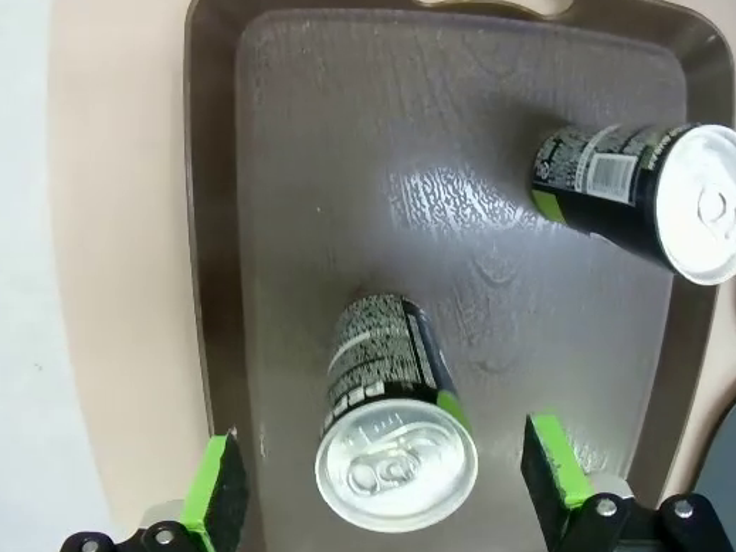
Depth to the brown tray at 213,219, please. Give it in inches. 9.3
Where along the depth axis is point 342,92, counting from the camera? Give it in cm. 23.8
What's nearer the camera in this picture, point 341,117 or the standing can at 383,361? standing can at 383,361
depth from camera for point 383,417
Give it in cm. 15.1
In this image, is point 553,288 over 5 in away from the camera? Yes
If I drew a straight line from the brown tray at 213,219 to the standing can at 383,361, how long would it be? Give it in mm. 115
